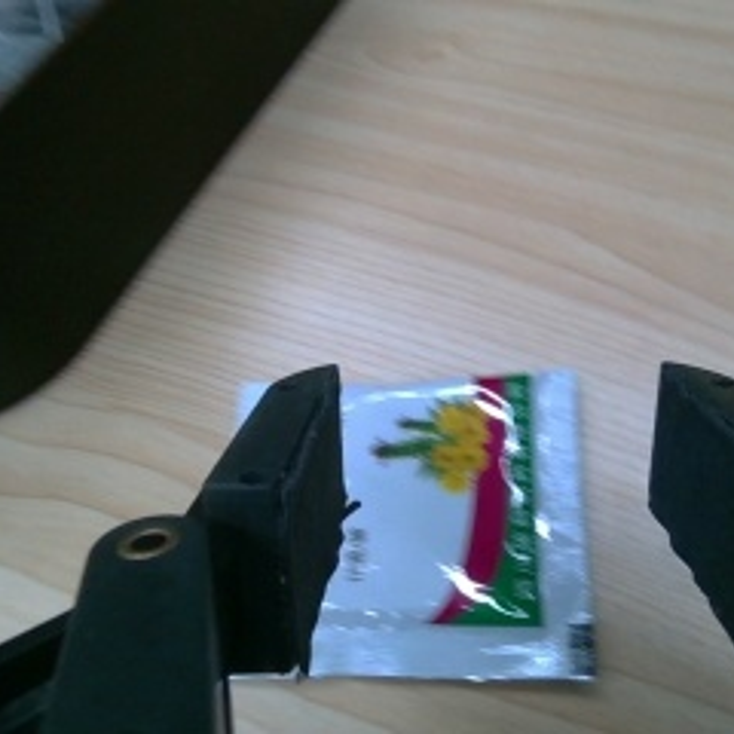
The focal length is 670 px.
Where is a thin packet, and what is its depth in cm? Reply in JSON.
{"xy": [460, 591], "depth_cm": 14.4}
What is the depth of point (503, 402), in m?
0.165
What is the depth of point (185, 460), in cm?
16.9
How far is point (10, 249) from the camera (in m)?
0.159
